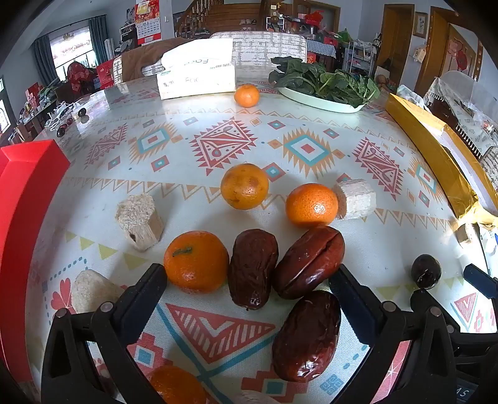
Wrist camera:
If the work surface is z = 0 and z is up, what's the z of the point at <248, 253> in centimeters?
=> 2.5 cm
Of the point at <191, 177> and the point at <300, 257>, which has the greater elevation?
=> The point at <300, 257>
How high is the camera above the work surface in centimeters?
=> 11.6 cm
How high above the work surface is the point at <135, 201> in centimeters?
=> 2.2 cm
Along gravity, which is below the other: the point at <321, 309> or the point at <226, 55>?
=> The point at <321, 309>
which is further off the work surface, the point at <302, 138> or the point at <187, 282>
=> The point at <187, 282>
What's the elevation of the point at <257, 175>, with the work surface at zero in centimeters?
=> 2.8 cm
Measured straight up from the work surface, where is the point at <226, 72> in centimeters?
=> 4.1 cm
